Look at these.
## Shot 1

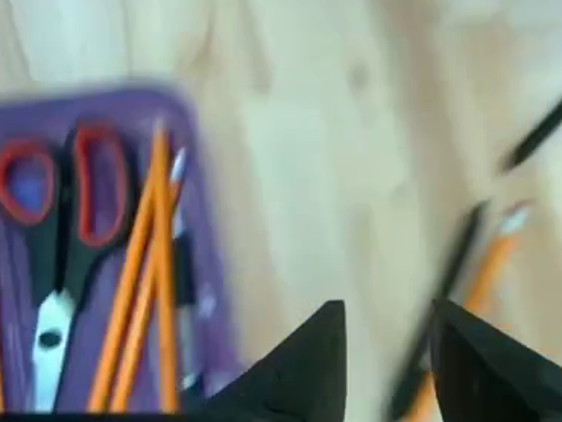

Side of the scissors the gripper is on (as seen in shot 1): right
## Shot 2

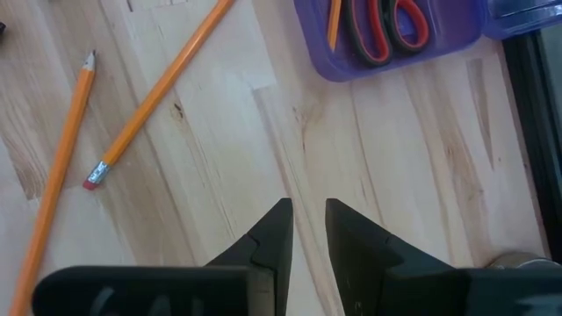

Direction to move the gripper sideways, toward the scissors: right.
